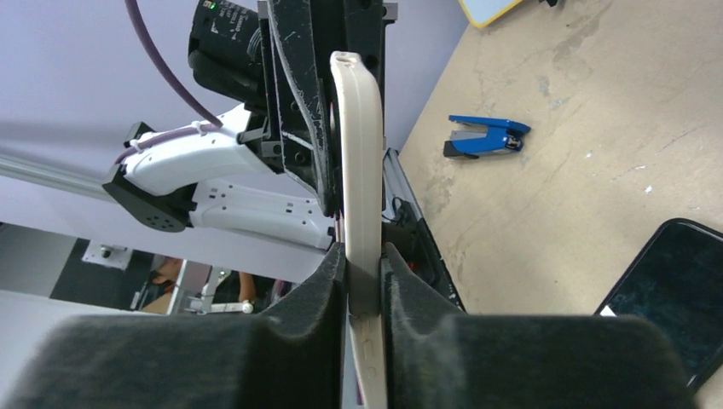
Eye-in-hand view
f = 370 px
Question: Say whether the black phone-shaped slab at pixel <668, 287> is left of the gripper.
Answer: nope

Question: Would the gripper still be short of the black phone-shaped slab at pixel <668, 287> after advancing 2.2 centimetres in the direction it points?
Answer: yep

